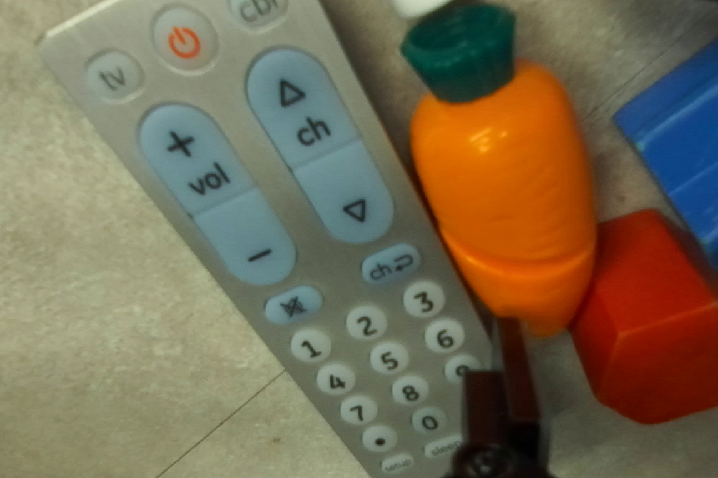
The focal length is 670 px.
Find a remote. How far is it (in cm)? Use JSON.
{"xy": [199, 66], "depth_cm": 11.8}
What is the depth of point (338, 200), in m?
0.136
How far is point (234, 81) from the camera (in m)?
0.121
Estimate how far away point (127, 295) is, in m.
0.171
